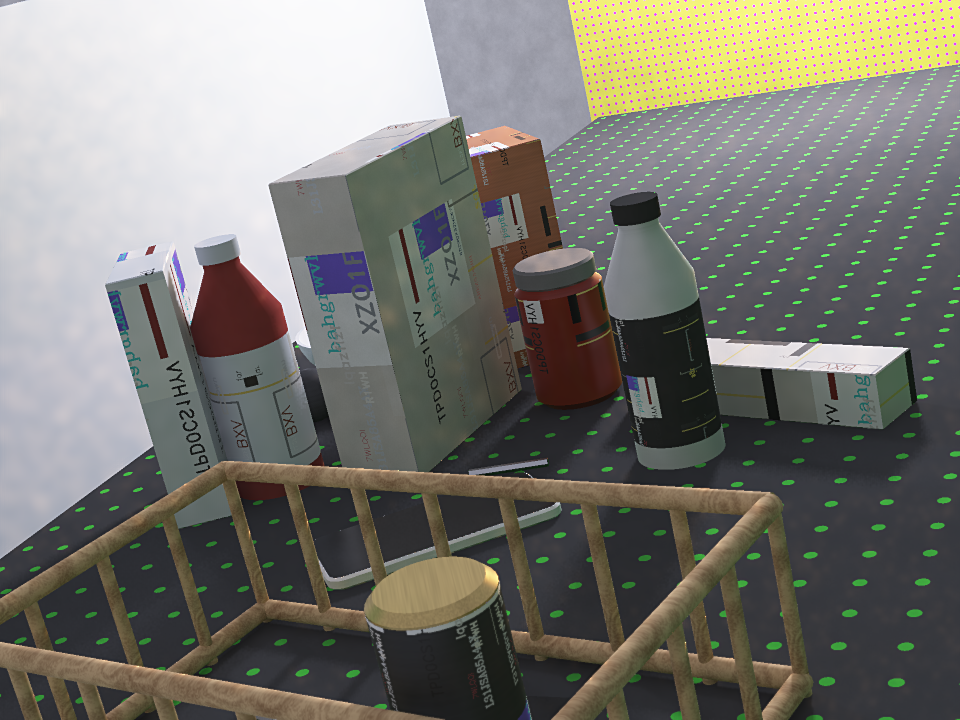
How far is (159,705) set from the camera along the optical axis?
64.8 centimetres

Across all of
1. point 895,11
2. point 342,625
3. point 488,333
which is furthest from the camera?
point 895,11

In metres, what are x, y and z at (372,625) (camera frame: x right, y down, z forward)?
(-0.041, 0.100, 0.585)

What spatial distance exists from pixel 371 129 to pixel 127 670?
1578 mm

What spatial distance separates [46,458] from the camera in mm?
1513

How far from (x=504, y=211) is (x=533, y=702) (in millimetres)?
544

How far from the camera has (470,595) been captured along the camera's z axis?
57.8 cm

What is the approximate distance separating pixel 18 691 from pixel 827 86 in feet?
5.45

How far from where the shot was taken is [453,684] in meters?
0.58

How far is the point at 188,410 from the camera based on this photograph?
1055 mm

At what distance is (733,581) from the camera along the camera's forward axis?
0.65m

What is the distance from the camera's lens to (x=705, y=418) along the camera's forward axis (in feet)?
3.23

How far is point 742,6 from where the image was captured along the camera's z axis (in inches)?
84.68

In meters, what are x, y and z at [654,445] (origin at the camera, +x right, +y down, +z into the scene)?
(0.112, 0.055, 0.990)

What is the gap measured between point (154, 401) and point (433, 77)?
4.572 ft

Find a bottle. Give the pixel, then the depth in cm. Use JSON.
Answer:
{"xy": [250, 368], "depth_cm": 106.6}

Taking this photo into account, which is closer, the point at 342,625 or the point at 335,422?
the point at 342,625

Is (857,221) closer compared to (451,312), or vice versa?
(451,312)
